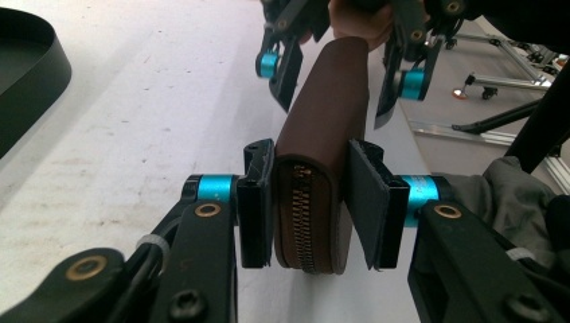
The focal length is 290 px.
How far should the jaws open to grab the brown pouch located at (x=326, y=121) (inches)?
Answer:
The brown pouch located at (x=326, y=121): about 1.0 inches.
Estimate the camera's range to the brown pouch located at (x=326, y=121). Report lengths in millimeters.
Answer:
I'd say 107 millimeters.
